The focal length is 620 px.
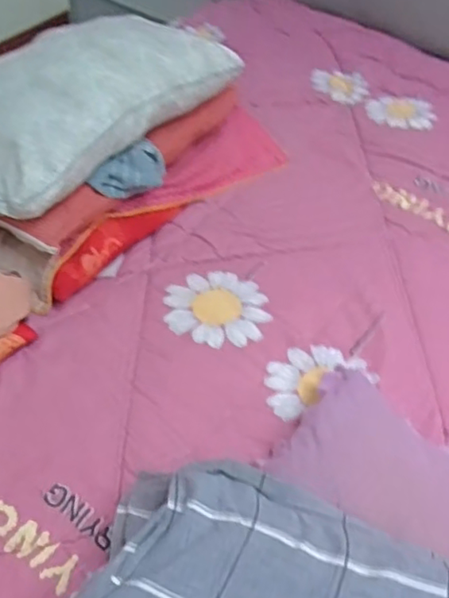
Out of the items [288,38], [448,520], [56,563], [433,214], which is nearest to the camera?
[448,520]

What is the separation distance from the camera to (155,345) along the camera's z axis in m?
1.004

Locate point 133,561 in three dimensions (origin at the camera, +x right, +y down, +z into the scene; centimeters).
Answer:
(-8.9, 25.6, 58.6)

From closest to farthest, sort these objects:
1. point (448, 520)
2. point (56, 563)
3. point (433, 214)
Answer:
point (448, 520) → point (56, 563) → point (433, 214)

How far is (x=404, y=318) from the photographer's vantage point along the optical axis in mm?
1043

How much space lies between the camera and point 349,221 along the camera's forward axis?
1.228 m

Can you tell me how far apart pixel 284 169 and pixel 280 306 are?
1.225ft

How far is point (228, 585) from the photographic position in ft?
1.862

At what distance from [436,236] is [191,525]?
813mm

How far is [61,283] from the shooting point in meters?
1.022

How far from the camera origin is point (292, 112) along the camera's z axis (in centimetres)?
143.7

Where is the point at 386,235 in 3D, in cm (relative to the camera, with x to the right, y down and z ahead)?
(30.7, -11.9, 119.7)

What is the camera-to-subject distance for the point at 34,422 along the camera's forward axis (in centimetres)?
88.5

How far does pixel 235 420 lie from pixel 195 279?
286mm

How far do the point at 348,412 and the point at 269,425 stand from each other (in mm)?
164

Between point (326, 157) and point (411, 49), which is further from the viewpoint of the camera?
point (411, 49)

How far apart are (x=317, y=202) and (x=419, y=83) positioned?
0.534 metres

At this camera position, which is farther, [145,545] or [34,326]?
[34,326]

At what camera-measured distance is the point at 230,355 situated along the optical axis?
998mm

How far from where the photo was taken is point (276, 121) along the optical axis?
1.401 meters

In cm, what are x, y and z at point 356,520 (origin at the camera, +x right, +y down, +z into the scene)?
(14.2, 23.8, 65.7)

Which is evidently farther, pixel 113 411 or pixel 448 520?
pixel 113 411

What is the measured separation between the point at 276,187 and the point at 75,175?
17.84 inches
